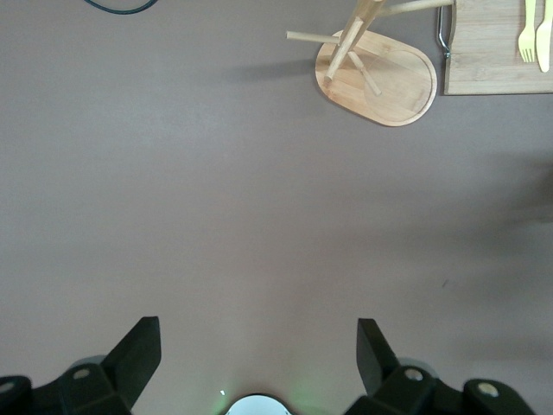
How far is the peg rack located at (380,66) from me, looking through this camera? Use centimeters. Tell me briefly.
Approximately 58.1cm.
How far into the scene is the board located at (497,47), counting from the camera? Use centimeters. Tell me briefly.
About 56.3cm from the camera.
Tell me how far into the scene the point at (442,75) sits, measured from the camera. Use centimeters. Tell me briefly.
Around 58.7cm.
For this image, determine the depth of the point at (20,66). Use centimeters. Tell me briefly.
60.4cm from the camera.
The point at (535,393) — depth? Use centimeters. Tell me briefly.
Approximately 70.2cm.
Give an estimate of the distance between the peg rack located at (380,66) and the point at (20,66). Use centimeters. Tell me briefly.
It's about 64.7cm.
